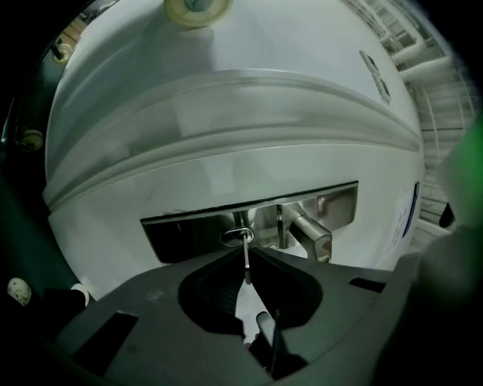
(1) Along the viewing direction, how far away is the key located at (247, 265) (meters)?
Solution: 0.098 meters
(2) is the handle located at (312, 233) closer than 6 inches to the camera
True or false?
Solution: True
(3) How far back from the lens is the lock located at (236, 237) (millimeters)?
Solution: 119 millimeters
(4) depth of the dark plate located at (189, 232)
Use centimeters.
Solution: 11.6 centimeters
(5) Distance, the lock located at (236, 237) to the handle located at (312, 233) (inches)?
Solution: 3.0 inches
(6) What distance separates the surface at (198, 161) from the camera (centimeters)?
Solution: 11.1 centimeters
